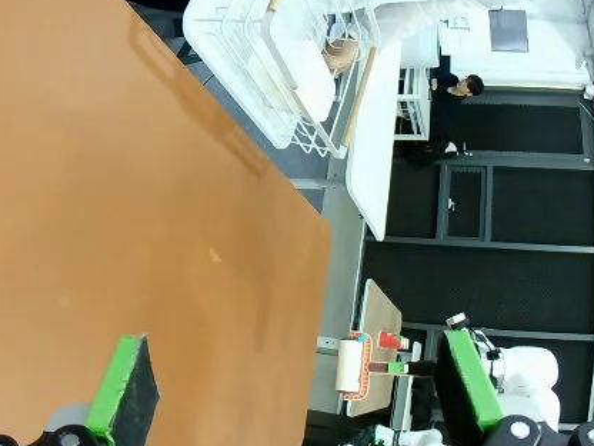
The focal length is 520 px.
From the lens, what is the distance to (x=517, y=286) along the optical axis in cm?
303.0

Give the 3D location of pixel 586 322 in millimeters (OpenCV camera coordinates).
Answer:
(1786, 626, 2825)

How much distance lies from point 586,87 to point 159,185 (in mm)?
3541

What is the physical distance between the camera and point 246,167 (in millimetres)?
857

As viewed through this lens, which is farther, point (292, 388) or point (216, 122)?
point (292, 388)

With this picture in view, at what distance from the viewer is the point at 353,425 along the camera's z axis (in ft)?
5.971

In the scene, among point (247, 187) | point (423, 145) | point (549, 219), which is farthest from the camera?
point (423, 145)

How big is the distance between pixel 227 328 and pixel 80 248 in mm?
367

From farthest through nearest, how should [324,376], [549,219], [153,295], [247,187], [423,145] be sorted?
[423,145]
[549,219]
[324,376]
[247,187]
[153,295]

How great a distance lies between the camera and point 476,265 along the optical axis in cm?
315.2

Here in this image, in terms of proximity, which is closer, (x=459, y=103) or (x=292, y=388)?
(x=292, y=388)

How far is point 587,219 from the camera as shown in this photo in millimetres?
3003

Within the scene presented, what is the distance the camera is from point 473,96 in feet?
11.452

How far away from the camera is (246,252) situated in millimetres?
871

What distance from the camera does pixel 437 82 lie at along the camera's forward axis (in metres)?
3.536

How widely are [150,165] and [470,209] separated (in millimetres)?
2967

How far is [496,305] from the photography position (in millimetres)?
3036

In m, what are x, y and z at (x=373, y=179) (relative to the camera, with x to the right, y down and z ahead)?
(0.231, -0.131, 1.553)

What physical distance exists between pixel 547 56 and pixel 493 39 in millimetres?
467

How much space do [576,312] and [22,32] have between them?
324.5 cm

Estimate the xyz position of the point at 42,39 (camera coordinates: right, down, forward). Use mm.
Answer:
(-239, -170, 423)

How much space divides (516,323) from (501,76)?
1710 millimetres

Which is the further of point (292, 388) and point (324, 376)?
point (324, 376)
